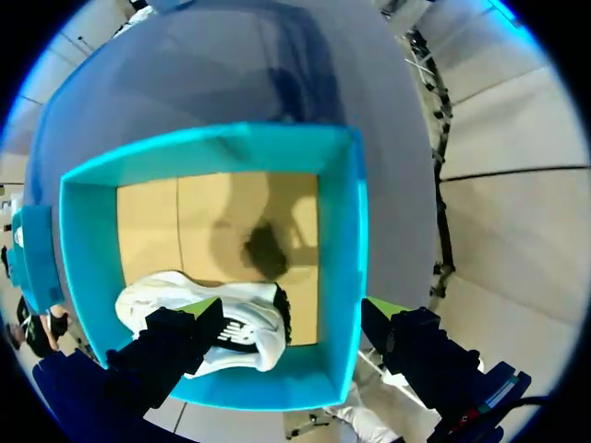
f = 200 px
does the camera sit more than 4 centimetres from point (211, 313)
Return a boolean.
True
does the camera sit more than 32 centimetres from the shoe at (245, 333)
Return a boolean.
False
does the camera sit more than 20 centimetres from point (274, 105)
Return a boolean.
True
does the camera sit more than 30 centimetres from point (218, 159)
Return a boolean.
False
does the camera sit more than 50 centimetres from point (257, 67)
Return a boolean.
False
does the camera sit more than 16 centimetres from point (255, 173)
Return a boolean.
True
